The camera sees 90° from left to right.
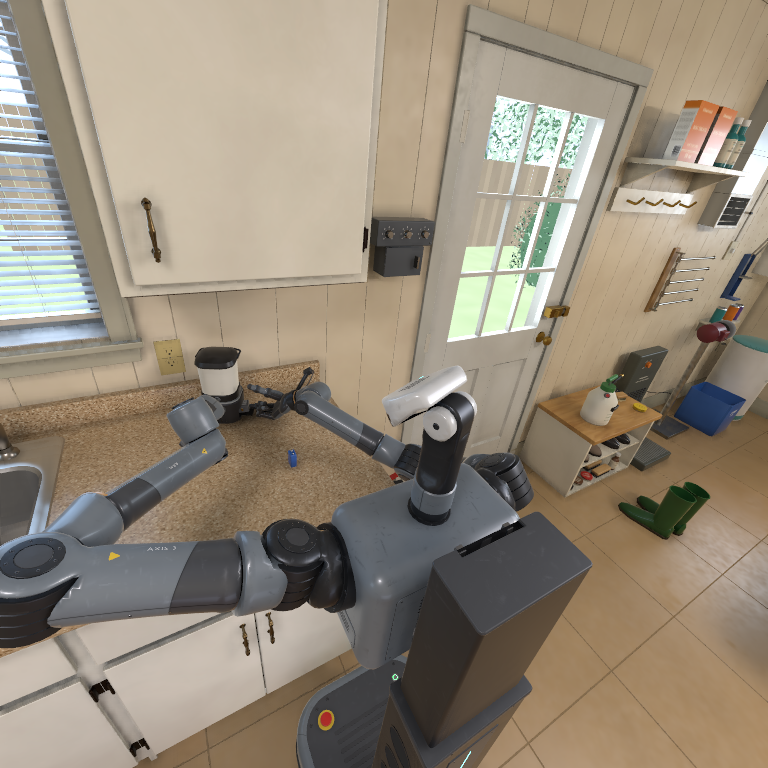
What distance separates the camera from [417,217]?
1346 mm

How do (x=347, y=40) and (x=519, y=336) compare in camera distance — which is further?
(x=519, y=336)

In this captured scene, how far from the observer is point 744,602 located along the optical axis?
185.0 cm

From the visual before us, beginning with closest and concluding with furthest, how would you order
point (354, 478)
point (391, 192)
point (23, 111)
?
point (354, 478) → point (391, 192) → point (23, 111)

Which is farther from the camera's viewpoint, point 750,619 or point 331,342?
point 750,619

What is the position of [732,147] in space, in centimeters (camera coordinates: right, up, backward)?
(154.4, 104.8, -169.4)

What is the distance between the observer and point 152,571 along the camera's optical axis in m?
0.451

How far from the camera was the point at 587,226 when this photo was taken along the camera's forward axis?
70.51 inches

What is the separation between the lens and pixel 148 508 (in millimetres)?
575

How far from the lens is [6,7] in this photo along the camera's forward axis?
2.598 ft

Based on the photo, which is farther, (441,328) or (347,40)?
(441,328)

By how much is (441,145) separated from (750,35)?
5.489 ft

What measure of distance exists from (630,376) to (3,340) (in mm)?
3060

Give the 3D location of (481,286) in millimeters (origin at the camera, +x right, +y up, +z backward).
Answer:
(1829, 1829, -7169)

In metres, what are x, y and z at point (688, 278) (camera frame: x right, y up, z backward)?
(2.015, 0.698, -2.529)

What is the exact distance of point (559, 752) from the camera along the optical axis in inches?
51.41

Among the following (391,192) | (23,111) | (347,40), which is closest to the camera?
(347,40)

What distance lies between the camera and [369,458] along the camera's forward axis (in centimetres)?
112.6

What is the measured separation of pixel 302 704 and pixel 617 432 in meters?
1.999

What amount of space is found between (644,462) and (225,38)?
3036 millimetres

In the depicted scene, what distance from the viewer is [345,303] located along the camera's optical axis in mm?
1379

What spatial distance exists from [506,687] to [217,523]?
665 mm

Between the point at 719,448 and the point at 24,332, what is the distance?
4.068 m
